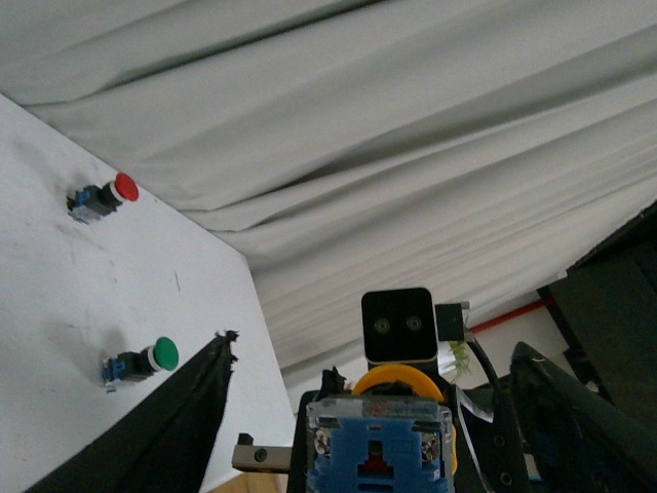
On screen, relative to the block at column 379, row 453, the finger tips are higher.
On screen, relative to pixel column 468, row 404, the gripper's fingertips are higher.
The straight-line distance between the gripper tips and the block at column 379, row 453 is 3 centimetres.
